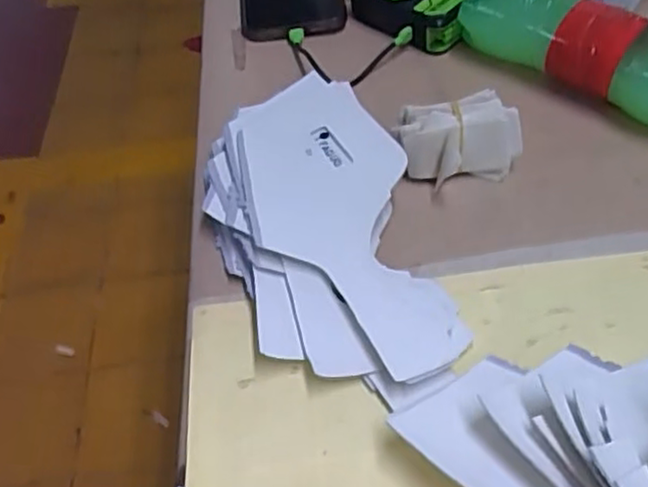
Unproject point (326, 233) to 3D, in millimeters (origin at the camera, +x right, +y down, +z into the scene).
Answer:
(1, -5, 374)

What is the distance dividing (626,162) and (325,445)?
25.3cm

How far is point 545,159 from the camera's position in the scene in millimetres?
420

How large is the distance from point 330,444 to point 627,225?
0.207m

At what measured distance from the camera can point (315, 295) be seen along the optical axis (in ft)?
1.184

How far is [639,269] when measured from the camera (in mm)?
368

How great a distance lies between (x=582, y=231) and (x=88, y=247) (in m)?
1.137

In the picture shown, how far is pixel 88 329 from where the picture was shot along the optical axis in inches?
49.78

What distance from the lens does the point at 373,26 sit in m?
0.539

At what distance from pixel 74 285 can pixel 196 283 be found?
3.320ft

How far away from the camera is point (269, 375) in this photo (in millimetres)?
348

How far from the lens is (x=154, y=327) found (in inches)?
48.74

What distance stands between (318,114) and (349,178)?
1.96 inches

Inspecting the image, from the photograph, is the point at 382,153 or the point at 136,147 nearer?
the point at 382,153

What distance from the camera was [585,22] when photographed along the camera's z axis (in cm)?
43.3

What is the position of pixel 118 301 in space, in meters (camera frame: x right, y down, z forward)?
(-0.374, 0.107, 1.291)

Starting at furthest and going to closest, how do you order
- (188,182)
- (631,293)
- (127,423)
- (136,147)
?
(136,147) → (188,182) → (127,423) → (631,293)

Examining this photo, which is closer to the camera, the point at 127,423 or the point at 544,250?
the point at 544,250

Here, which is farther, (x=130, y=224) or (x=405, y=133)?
(x=130, y=224)

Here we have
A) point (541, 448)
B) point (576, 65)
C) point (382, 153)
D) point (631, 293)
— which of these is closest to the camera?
point (541, 448)

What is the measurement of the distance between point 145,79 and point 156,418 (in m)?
0.938

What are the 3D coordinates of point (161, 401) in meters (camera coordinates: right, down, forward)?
(-0.265, 0.257, 1.149)

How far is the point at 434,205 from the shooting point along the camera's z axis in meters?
0.413
